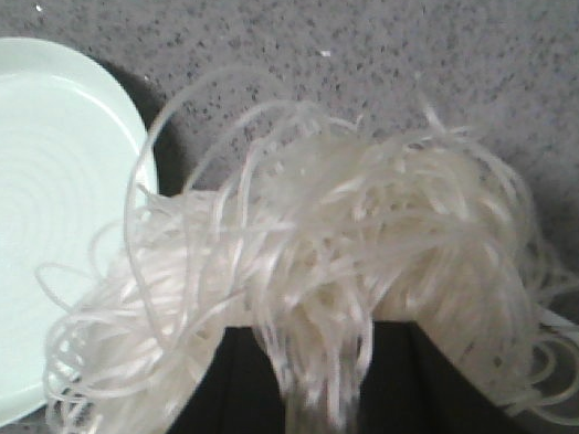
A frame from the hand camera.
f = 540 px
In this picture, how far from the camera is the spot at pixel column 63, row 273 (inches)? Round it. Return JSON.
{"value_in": 10}
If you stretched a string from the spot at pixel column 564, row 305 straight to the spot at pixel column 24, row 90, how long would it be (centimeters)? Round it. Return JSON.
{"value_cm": 27}
